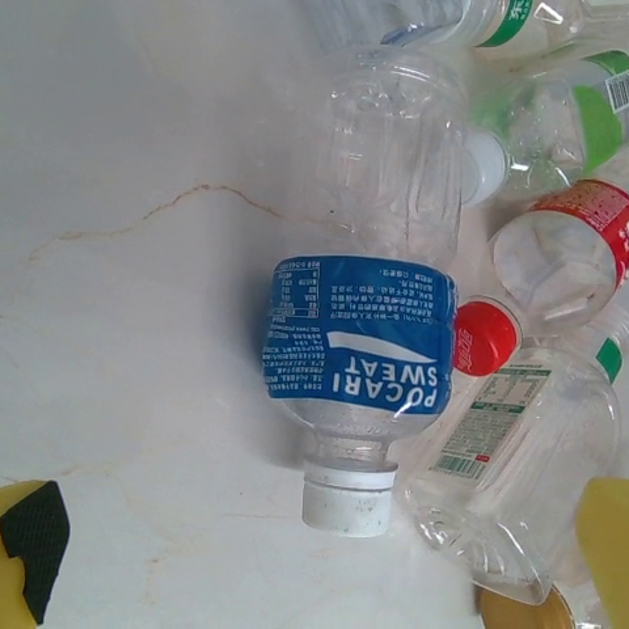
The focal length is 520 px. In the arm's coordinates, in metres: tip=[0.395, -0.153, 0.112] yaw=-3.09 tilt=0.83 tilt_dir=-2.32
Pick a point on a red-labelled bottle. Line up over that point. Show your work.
Red-labelled bottle: pixel (578, 243)
Where the gripper would land: (143, 444)
Error right in the image ~ 0.176 m
Error up in the image ~ 0.077 m
Image right, in the arm's axes = (cos(yaw), sin(yaw)) = (cos(-3.09), sin(-3.09)) = (-0.999, -0.052)
Image up, in the arm's axes = (-sin(yaw), cos(yaw)) = (0.052, -0.999)
Move = error right * image right + error up * image up = 0.176 * (-0.999, -0.052) + 0.077 * (0.052, -0.999) = (-0.172, -0.086) m
New position = tip + move = (0.395, -0.153) + (-0.172, -0.086) = (0.223, -0.239) m
Length of the move = sqrt((-0.172)**2 + (-0.086)**2) = 0.192 m
Lined up before the move (within 0.02 m)? 0.192 >= 0.02, so no
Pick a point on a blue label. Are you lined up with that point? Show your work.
Blue label: pixel (357, 345)
Where the gripper would land: (143, 444)
Error right in the image ~ 0.047 m
Error up in the image ~ 0.031 m
Image right, in the arm's axes = (cos(yaw), sin(yaw)) = (cos(-3.09), sin(-3.09)) = (-0.999, -0.052)
Image up, in the arm's axes = (-sin(yaw), cos(yaw)) = (0.052, -0.999)
Move = error right * image right + error up * image up = 0.047 * (-0.999, -0.052) + 0.031 * (0.052, -0.999) = (-0.045, -0.033) m
New position = tip + move = (0.395, -0.153) + (-0.045, -0.033) = (0.350, -0.186) m
Length of the move = sqrt((-0.045)**2 + (-0.033)**2) = 0.056 m
Lined up (within 0.02 m)? 0.056 >= 0.02, so no
